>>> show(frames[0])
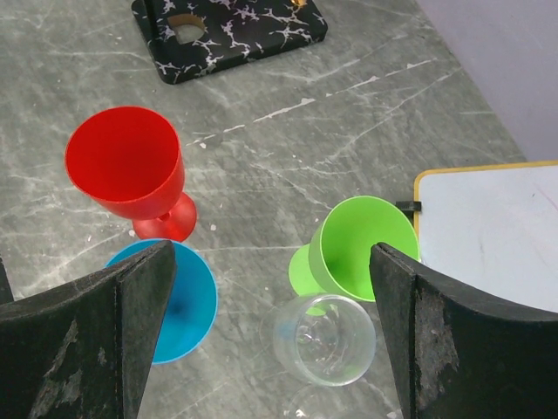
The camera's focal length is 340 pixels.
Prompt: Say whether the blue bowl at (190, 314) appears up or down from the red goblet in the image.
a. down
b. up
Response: a

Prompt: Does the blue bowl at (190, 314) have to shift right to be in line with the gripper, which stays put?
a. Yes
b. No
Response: a

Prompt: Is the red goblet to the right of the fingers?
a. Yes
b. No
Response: b

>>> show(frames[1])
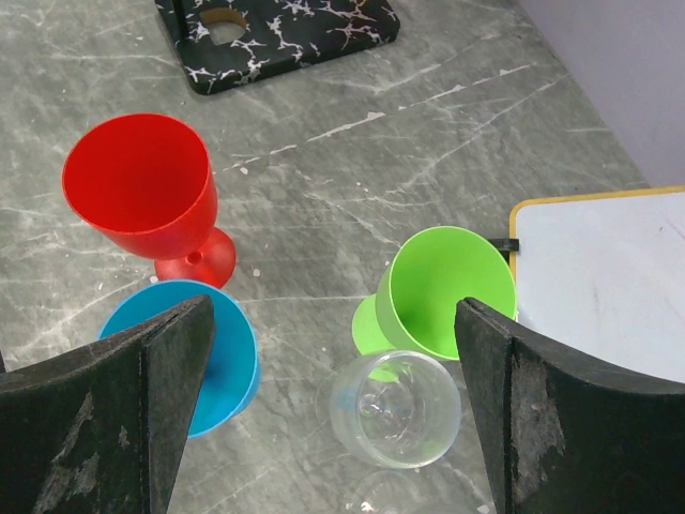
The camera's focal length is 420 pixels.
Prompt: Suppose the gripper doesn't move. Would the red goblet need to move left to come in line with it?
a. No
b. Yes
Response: a

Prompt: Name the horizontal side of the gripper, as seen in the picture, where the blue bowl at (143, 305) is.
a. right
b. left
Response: b

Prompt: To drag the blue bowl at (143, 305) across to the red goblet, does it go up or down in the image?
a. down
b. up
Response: b

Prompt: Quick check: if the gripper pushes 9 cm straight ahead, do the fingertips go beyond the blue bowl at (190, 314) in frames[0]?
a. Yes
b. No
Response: a

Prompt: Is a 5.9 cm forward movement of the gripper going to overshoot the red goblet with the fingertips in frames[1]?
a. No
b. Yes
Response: a

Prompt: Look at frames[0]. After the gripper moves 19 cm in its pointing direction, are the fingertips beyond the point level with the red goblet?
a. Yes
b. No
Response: a

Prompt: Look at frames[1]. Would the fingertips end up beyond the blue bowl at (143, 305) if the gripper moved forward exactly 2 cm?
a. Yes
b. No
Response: b

